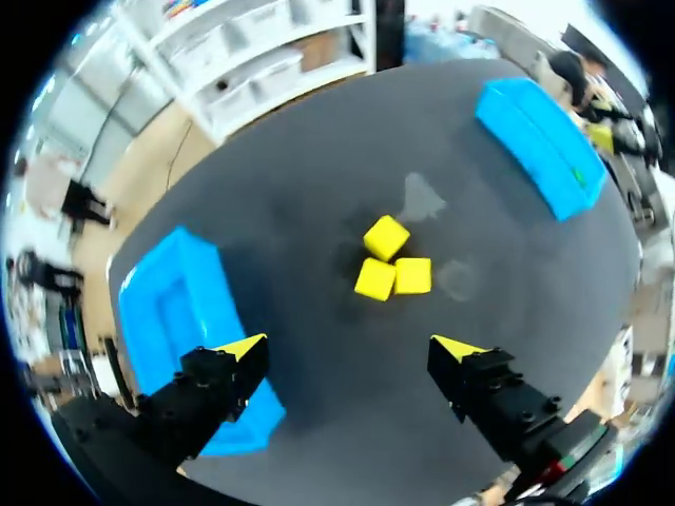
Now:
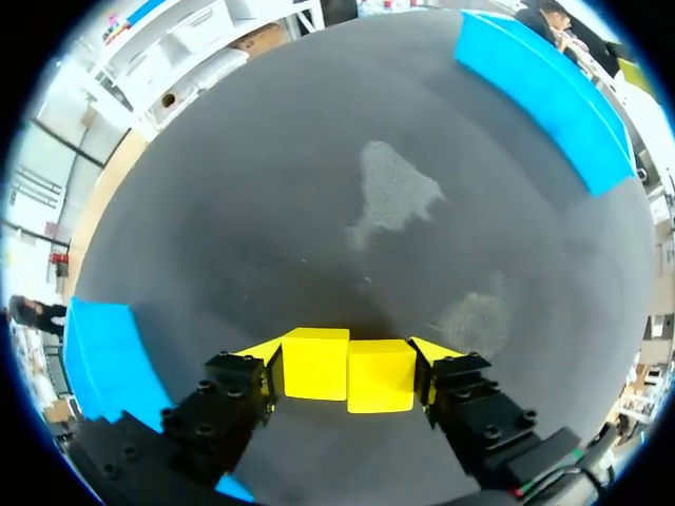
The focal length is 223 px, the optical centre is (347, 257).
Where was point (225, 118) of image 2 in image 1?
[317, 131]
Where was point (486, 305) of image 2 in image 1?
[463, 270]
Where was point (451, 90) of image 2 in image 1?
[467, 141]
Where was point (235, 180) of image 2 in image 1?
[329, 177]
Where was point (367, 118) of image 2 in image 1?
[411, 156]
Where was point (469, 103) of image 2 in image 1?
[476, 152]
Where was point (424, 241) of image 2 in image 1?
[432, 230]
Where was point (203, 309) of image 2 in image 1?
[297, 248]
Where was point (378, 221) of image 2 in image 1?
[410, 215]
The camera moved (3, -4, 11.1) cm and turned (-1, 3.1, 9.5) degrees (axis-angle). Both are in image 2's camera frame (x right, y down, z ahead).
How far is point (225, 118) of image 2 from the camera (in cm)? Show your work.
Same point in image 1: (317, 131)
Lens distortion: too large to triangulate
Estimated depth ≈ 15.5 cm
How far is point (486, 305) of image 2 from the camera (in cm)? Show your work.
Same point in image 1: (463, 270)
Lens distortion: too large to triangulate
Estimated depth ≈ 11.5 cm
